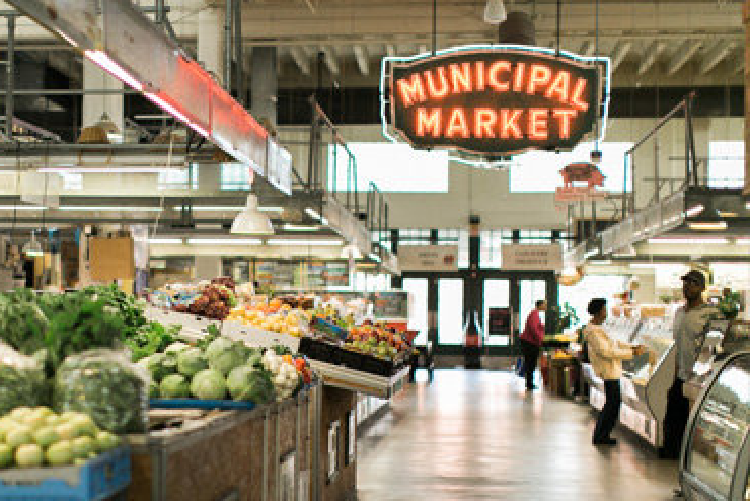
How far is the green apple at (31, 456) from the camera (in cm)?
325.0
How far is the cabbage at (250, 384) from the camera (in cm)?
513.5
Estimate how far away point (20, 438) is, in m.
3.307
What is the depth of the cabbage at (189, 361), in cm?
542.6
